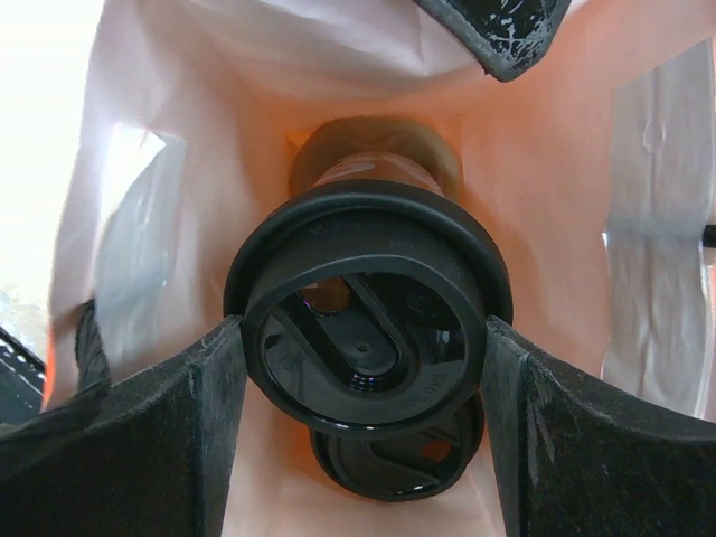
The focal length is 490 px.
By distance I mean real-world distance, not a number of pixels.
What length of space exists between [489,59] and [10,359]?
0.362 m

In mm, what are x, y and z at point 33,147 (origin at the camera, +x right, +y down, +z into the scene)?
(-218, -81, 329)

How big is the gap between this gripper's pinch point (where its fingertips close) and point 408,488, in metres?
0.081

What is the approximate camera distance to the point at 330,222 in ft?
0.443

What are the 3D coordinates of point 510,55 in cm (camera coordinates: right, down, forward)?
(3.4, -4.7, 10.6)

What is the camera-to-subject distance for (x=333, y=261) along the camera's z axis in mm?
123

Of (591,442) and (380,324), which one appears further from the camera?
(380,324)

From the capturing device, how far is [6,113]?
32.6 cm

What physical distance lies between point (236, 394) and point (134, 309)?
0.036m

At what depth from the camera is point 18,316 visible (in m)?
0.332

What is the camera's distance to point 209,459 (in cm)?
10.9

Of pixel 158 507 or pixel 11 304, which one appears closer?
pixel 158 507

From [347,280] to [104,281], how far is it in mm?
61

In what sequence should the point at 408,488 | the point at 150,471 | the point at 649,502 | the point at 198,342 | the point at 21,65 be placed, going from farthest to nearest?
the point at 21,65 > the point at 408,488 > the point at 198,342 > the point at 150,471 > the point at 649,502

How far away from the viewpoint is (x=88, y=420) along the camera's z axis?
0.239ft

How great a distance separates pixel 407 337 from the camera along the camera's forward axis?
0.458 ft

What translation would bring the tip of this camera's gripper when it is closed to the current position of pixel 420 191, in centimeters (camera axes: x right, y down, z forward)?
(1.5, -3.9, -1.6)

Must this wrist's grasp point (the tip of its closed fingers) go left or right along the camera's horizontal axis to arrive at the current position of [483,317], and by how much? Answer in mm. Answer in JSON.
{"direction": "right", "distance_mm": 33}

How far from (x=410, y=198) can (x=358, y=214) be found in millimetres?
15

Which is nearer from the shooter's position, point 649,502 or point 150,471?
point 649,502

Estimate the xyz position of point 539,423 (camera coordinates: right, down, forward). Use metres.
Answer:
(0.036, 0.031, 0.095)

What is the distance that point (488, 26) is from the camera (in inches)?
3.88

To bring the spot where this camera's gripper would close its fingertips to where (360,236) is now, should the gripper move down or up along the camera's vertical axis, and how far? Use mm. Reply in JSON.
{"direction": "up", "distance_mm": 26}

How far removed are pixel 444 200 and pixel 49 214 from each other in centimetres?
30.7

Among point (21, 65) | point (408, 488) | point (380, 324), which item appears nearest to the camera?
point (380, 324)

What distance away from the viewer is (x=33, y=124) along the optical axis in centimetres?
32.9

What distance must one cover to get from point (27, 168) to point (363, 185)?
300 mm
